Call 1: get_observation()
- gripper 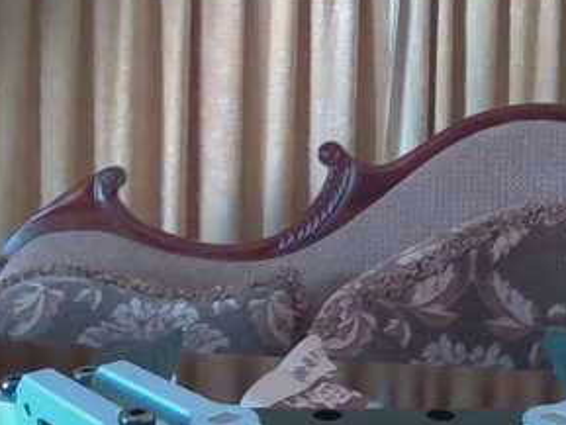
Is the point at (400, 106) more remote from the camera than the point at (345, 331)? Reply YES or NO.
YES

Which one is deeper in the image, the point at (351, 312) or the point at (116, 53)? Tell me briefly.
The point at (116, 53), I'd say.

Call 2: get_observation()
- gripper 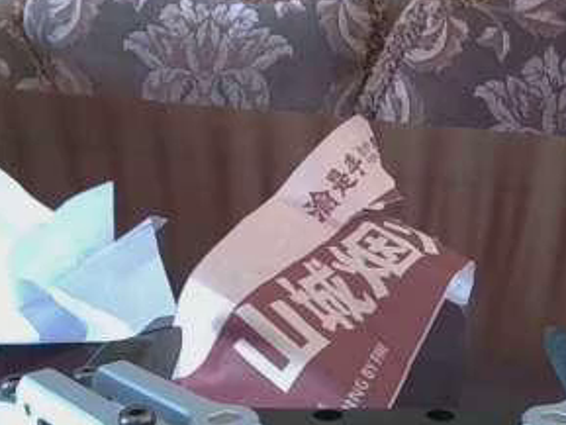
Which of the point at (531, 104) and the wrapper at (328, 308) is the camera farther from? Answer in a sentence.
That's the point at (531, 104).

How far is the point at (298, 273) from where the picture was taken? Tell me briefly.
Maybe 0.2 meters.

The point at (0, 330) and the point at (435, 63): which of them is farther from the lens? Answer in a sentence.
The point at (435, 63) is more distant.

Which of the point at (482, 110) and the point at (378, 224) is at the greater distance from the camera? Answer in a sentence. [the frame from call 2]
I think the point at (482, 110).

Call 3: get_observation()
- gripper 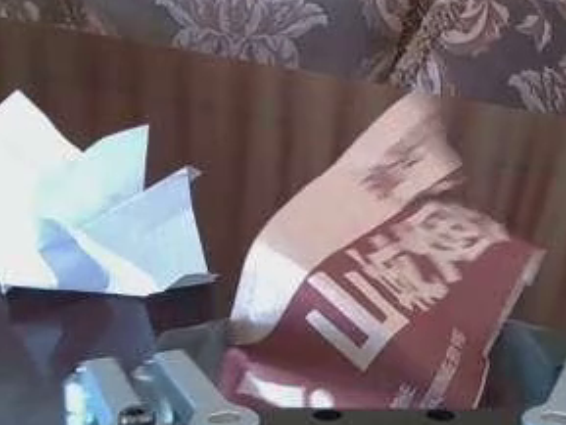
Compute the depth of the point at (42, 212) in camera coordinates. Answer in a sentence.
The depth is 0.3 meters.

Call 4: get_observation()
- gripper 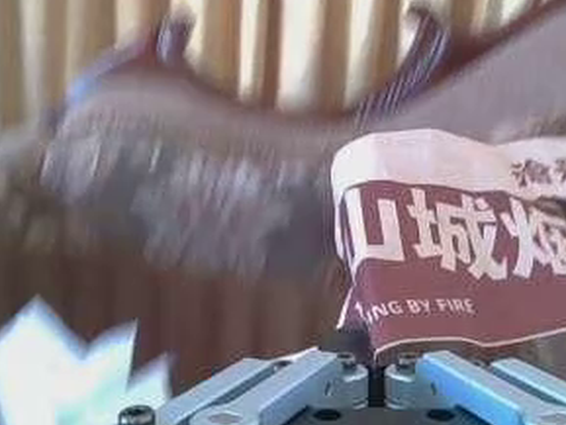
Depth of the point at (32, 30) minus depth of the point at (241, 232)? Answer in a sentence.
I'd say 0.9 meters.

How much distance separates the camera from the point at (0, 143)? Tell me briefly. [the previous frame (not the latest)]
Roughly 0.3 meters.

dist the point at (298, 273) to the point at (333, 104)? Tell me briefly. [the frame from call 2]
Straight line: 1.2 meters.

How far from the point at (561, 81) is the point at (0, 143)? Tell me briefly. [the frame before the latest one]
Around 1.1 meters, point to point.

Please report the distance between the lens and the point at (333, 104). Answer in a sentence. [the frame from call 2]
The camera is 1.4 meters from the point at (333, 104).

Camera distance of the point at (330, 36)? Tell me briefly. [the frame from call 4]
About 2.2 meters.

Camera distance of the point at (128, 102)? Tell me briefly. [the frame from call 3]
Estimated at 0.4 meters.

